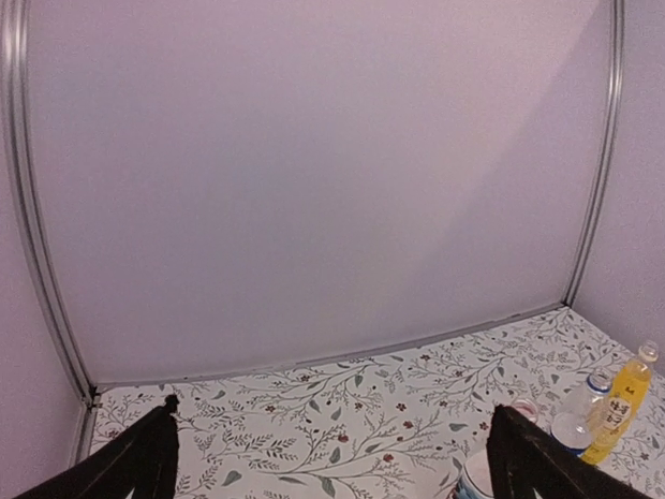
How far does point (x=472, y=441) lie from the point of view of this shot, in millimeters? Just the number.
486

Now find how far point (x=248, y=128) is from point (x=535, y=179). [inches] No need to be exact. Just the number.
24

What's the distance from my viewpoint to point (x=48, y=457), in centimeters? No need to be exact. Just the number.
35

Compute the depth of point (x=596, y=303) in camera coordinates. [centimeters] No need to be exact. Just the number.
82

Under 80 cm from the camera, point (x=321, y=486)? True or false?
true

